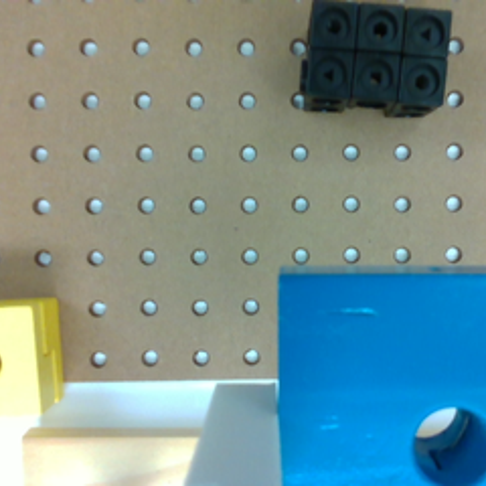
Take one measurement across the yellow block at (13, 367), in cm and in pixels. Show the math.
Physical size: about 5.1 cm
Opposite edges: (13, 300), (13, 414)
Size in pixels = 414 - 300 = 114 px
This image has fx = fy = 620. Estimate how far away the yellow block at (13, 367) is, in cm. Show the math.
Distance = focal length * physical size / size in pixels = 620 * 5.1 / 114 = 27.7 cm
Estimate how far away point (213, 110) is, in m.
0.302
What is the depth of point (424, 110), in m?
0.277
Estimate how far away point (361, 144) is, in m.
0.304
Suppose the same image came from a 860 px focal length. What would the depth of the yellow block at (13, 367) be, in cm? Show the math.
Distance = focal length * physical size / size in pixels = 860 * 5.1 / 114 = 38.5 cm
